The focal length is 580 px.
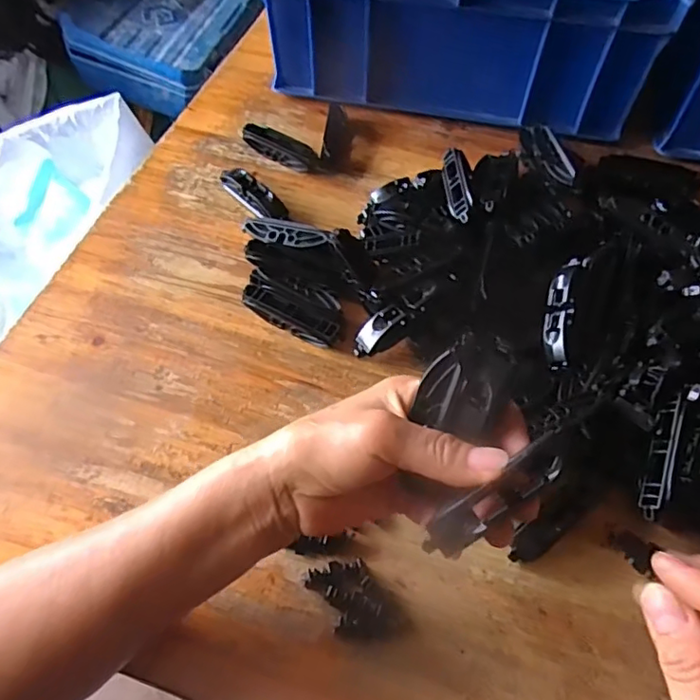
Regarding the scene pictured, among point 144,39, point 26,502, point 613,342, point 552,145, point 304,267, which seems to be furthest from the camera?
point 144,39

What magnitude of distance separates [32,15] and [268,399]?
1.226m

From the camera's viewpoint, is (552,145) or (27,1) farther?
(27,1)

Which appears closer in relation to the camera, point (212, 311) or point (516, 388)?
point (516, 388)

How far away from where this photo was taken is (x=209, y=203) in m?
0.486

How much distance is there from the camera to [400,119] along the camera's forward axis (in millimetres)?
547

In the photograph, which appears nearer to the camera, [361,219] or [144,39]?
[361,219]

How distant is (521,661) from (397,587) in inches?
2.80

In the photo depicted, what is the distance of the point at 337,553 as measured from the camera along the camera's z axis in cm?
32.4

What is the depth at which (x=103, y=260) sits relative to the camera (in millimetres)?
448

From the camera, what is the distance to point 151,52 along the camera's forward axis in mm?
1149

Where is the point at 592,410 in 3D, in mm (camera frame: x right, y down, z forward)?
(141, 35, 335)

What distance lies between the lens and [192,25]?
47.52 inches

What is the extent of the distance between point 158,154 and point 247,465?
0.365 metres

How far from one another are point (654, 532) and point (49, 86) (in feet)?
4.599

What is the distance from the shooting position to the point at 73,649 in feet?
0.849

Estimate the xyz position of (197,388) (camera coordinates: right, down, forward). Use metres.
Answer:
(-0.101, 0.026, 0.383)

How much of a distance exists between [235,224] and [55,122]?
30.7 centimetres

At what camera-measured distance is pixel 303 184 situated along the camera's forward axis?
49.3 cm

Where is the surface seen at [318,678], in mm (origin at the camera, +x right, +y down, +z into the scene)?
(-16, 168, 294)

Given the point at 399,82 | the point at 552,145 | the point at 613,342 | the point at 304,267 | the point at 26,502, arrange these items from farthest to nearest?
the point at 399,82
the point at 552,145
the point at 304,267
the point at 613,342
the point at 26,502

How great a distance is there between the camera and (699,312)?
0.350m

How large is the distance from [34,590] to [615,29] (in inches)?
20.85
